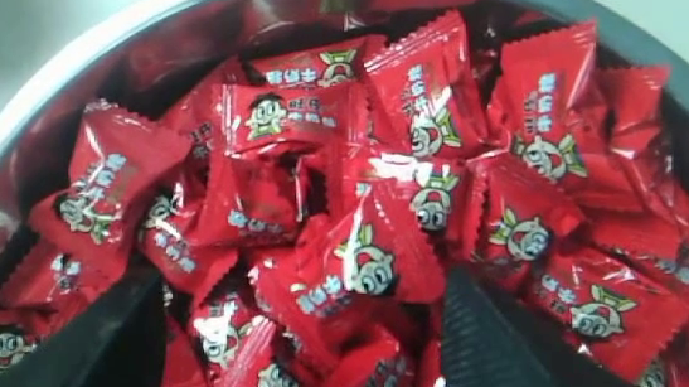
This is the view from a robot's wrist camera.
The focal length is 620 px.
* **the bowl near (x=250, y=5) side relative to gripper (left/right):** Left
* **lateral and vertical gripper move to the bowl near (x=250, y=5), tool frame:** 14 mm to the left, then 49 mm up
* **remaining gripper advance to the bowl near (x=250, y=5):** 69 mm
